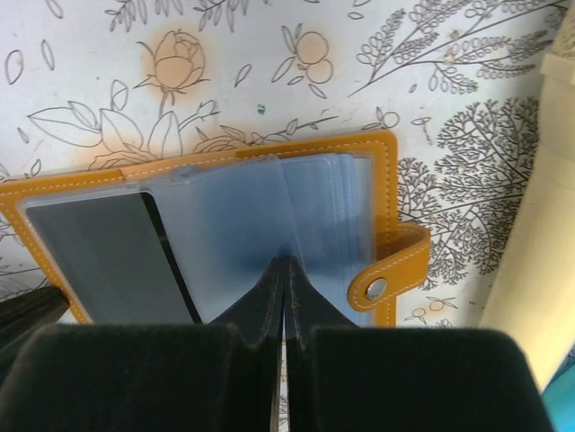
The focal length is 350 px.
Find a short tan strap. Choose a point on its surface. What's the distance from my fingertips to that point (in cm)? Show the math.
Where the fingertips would meet: pixel (284, 266), depth ≈ 14.9 cm
Short tan strap: pixel (402, 270), depth ≈ 13.1 cm
Forward = object depth − fingertip depth = 13.1 − 14.9 = -1.8 cm
Right of the fingertips ≈ 4.4 cm
Down from the fingertips ≈ -0.1 cm
Straight-line distance = √(forward² + right² + down²) = √((-1.8)² + 4.4² + (-0.1)²) = 4.8 cm
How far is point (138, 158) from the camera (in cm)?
13.4
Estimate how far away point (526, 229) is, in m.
0.123
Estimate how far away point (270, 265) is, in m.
0.134
